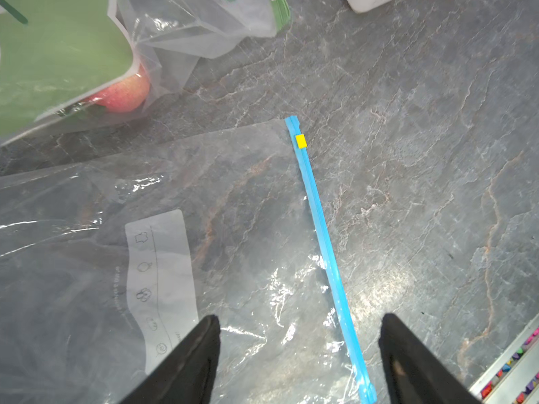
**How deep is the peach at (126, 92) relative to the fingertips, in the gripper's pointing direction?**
15.1 cm

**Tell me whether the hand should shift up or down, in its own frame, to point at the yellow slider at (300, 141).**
up

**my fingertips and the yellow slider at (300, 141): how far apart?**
18.8 cm

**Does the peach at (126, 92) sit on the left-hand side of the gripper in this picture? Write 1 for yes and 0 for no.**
1

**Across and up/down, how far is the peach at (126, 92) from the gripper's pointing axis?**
14.6 cm to the left and 7.7 cm up

